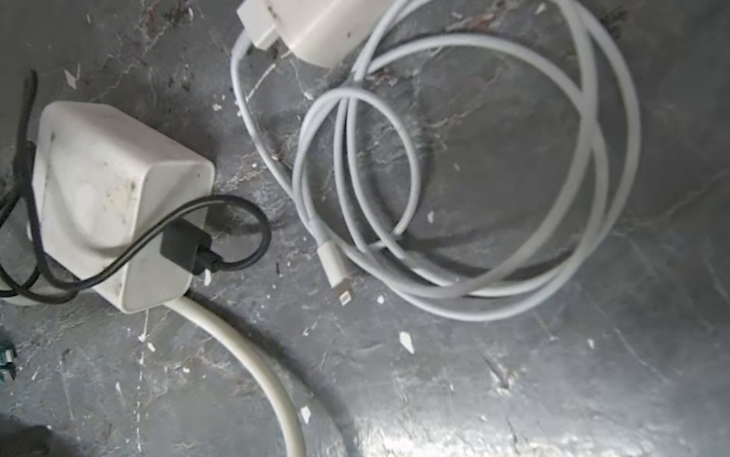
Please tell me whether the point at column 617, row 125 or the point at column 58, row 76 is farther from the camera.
the point at column 58, row 76
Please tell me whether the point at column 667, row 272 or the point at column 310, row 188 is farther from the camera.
the point at column 310, row 188
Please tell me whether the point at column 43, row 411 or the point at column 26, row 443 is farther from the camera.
the point at column 43, row 411
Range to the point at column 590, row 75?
120mm
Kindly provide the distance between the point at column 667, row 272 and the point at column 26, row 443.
198mm
